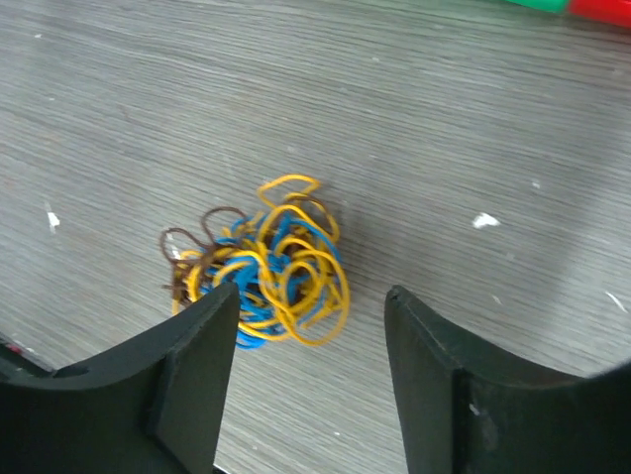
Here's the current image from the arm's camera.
> What distance is the point at (47, 87) from the camera at?
29.6 cm
> Work out how far the point at (569, 366) is from the camera's viewpoint.
19.3 cm
> the depth at the point at (442, 63)?
20.7 cm
> Which is the far one, the point at (157, 435) or the point at (445, 123)?
the point at (445, 123)
> Calculate the distance from the point at (291, 286) to the point at (466, 79).
12.7 cm
> I want to know how far the point at (291, 286) is from the camera.
19.0 cm
> The point at (466, 79) closer than 10 cm to the lens?
no
